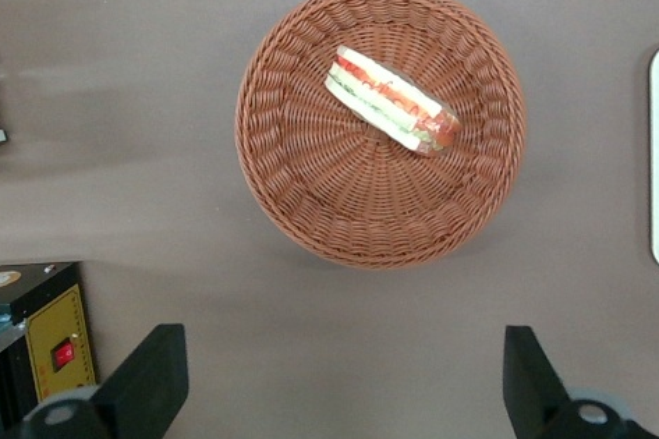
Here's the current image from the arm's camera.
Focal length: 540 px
Camera view: the round basket at 289,176 left or right of the gripper?
Looks like left.
Robot, how far forward along the gripper's axis is the round basket at 289,176 from your fingertips? I need it in cm.
It's 43.1 centimeters.
